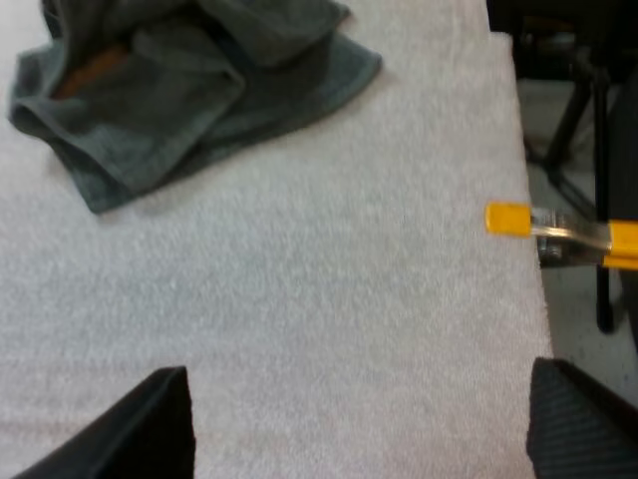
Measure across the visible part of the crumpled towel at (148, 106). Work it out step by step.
Physical span ≈ 25.3 cm
Edges: (10, 106), (342, 106)
Span in pixels = 342 − 10 = 332 px
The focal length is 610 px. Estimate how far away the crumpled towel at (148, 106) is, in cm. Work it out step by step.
Depth = focal length × physical span ÷ span in pixels = 610 × 25.3 ÷ 332 = 46.5 cm
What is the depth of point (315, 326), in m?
0.423
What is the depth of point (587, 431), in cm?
9.0
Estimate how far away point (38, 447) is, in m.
0.401
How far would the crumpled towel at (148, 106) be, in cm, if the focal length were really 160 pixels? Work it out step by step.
Depth = focal length × physical span ÷ span in pixels = 160 × 25.3 ÷ 332 = 12.2 cm
